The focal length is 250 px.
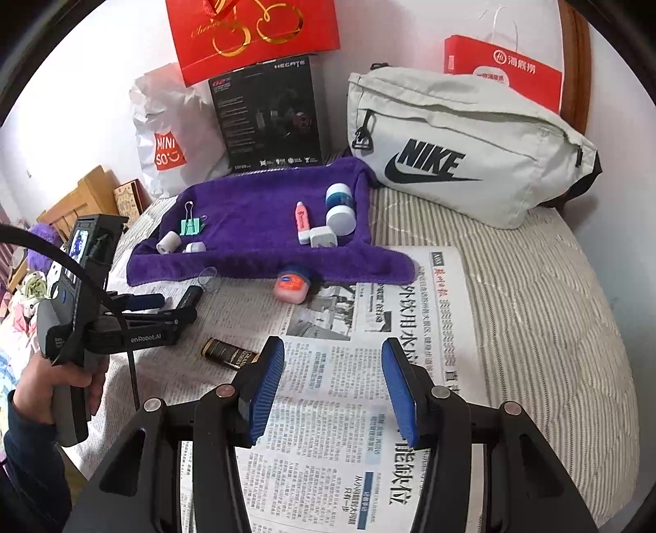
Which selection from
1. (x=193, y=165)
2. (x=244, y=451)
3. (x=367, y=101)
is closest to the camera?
(x=244, y=451)

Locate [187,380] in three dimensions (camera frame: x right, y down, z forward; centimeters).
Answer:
(-13.9, 9.6, 19.8)

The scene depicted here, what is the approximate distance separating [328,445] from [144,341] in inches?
6.56

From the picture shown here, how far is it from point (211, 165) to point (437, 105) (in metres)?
0.458

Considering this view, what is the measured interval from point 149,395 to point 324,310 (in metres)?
0.205

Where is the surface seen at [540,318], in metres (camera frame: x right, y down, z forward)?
(0.225, 0.042, 0.203)

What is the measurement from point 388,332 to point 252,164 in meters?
0.457

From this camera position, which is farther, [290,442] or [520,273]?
[520,273]

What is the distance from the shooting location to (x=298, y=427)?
16.6 centimetres

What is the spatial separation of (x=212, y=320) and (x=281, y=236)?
138mm

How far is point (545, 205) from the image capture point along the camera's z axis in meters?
0.337

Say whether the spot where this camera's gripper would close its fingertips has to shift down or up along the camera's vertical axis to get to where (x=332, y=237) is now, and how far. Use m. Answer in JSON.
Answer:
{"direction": "up", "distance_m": 0.081}

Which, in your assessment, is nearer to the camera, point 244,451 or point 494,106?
point 244,451

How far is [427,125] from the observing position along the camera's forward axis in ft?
0.923

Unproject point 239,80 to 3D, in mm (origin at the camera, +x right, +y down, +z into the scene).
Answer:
(-175, -371, 339)

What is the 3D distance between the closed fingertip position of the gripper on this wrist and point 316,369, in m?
0.085

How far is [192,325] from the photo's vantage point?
245 millimetres

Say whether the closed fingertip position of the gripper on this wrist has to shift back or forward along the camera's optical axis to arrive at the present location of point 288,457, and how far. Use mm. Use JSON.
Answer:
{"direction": "forward", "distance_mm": 23}

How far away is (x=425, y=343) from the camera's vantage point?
205 mm

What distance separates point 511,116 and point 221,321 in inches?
16.79

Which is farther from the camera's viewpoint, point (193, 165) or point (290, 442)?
point (193, 165)

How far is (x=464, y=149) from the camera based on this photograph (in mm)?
262

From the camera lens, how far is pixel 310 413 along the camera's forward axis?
170mm

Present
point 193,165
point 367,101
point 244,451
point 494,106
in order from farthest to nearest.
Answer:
point 193,165 > point 367,101 > point 494,106 > point 244,451

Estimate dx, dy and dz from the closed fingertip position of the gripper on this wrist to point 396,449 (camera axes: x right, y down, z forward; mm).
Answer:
(45, 88, 20)

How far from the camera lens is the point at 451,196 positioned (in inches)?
12.29

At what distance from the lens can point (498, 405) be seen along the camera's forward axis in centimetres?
15.6
